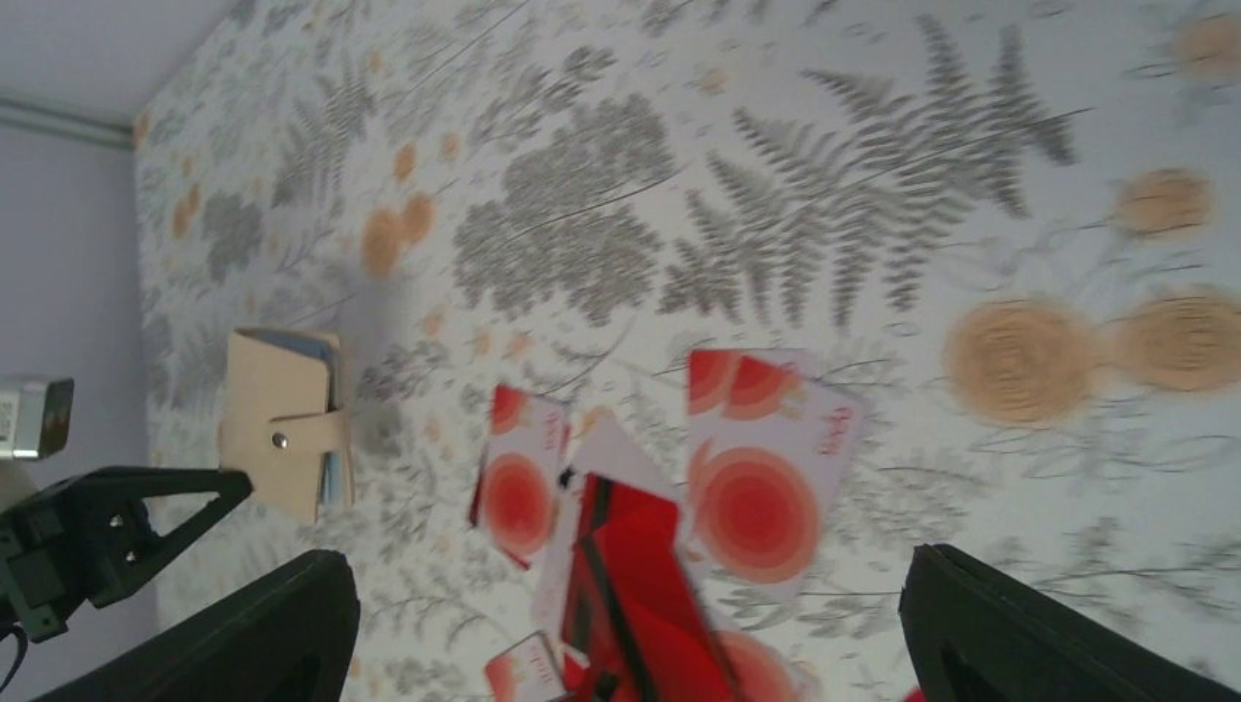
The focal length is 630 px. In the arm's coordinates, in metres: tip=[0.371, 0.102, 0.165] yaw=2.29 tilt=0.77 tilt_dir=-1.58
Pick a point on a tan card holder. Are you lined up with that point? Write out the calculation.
Tan card holder: pixel (281, 430)
Going straight down, the gripper lands at: (903, 466)
Offset right in the image ~ -0.319 m
Offset up in the image ~ 0.004 m
Image right, in the arm's axes = (cos(yaw), sin(yaw)) = (cos(2.29), sin(2.29)) = (-0.659, 0.752)
Image up, in the arm's axes = (-sin(yaw), cos(yaw)) = (-0.752, -0.659)
Move = offset right * image right + offset up * image up = -0.319 * (-0.659, 0.752) + 0.004 * (-0.752, -0.659) = (0.207, -0.243) m
New position = tip + move = (0.371, 0.102) + (0.207, -0.243) = (0.578, -0.141) m
Distance to move = sqrt(0.207**2 + (-0.243)**2) = 0.319 m
Lined up (within 0.02 m)? 0.319 >= 0.02, so no
